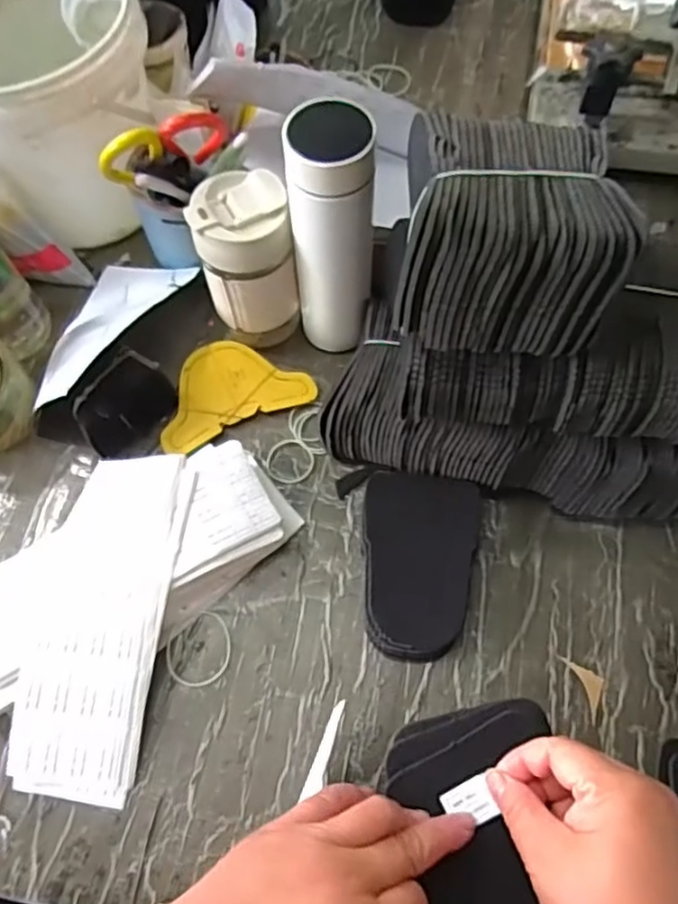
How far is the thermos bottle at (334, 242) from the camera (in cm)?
53.9
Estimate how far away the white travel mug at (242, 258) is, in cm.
58.3
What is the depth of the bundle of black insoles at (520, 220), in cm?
40.5
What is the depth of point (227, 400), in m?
0.617
